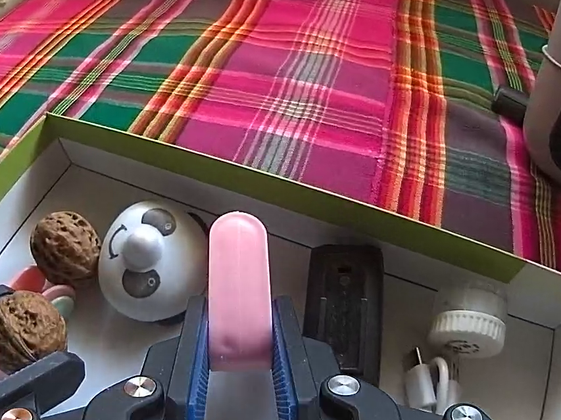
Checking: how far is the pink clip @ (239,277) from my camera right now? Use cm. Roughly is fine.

The depth is 11 centimetres.

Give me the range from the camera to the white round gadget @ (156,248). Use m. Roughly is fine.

I'd say 0.13 metres.

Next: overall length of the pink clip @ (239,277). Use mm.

Looks like 47 millimetres.

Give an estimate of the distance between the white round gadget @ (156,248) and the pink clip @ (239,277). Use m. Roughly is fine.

Estimated: 0.04 metres.

